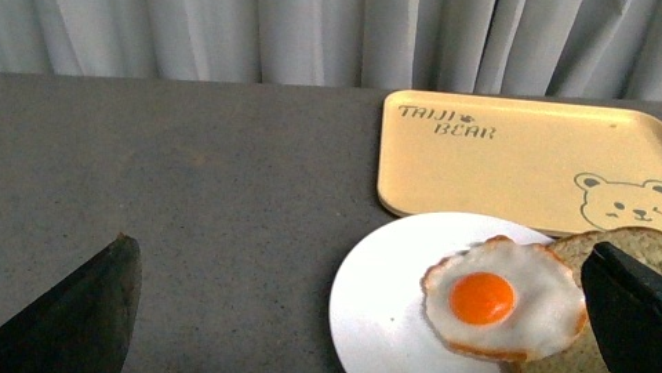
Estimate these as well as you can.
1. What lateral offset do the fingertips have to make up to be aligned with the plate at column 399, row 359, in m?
My estimate is 0.050 m to the right.
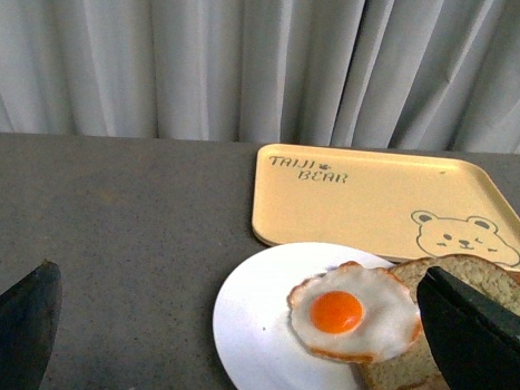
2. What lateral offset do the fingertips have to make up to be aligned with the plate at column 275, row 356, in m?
My estimate is 0.056 m to the right.
